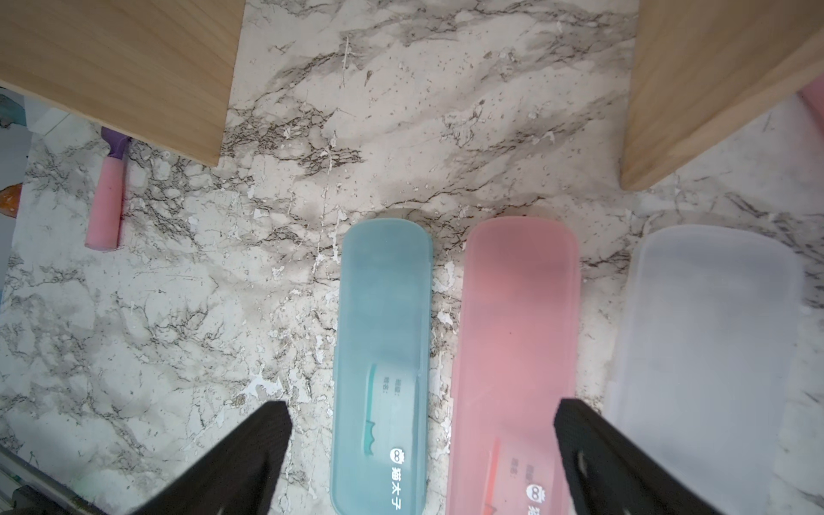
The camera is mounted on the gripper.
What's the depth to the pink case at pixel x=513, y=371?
Around 0.192 metres.
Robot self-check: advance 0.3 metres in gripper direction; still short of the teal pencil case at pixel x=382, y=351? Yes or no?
No.
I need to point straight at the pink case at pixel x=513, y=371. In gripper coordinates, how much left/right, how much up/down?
To center the pink case at pixel x=513, y=371 on the tool axis, the gripper moves 0.065 metres to the right and 0.062 metres down.
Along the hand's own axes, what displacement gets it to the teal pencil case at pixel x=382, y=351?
Shift 0.026 metres to the left, 0.070 metres down and 0.103 metres forward.
